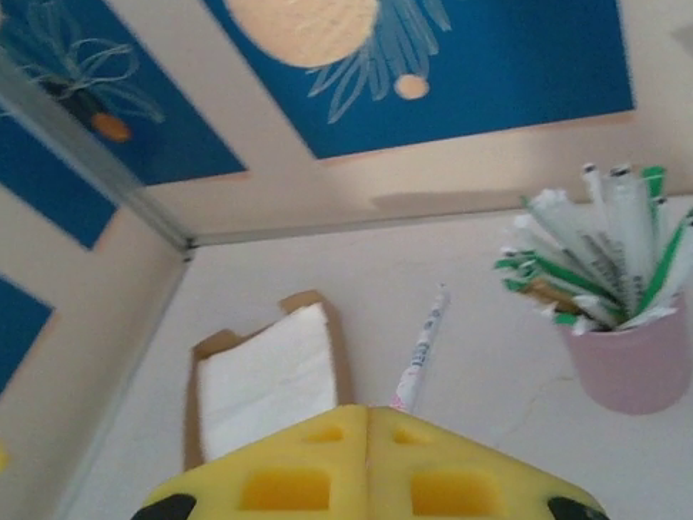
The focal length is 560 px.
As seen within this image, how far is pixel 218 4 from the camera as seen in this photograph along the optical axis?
0.617m

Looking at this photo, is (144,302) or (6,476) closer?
(6,476)

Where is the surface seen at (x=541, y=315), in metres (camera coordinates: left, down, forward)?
(-0.222, 0.063, 0.636)

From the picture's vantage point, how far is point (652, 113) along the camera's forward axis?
57.5 cm

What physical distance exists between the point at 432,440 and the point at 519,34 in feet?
1.814

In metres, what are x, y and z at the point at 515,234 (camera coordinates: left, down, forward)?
(-0.137, -0.021, 0.450)

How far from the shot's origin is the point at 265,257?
0.933 meters

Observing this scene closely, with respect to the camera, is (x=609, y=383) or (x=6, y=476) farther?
(x=6, y=476)

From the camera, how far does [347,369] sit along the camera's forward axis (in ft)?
2.302

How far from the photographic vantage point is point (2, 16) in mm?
734

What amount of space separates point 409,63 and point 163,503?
60.6 centimetres

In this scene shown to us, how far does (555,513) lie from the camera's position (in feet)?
0.200

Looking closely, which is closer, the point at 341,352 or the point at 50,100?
the point at 341,352

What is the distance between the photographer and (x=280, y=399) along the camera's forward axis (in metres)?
0.717

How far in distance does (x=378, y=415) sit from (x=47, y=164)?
946 millimetres

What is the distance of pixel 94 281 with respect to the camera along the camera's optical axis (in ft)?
3.129

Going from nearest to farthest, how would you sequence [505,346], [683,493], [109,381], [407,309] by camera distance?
[683,493], [505,346], [407,309], [109,381]

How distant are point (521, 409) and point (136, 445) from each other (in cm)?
54.8

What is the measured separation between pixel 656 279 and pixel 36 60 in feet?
2.723

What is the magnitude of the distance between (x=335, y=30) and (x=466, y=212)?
326mm

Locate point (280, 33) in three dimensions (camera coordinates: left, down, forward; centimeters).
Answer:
(7.5, -25.8, 62.7)

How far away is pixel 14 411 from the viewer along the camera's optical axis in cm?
83.9

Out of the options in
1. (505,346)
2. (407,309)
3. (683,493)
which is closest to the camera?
(683,493)
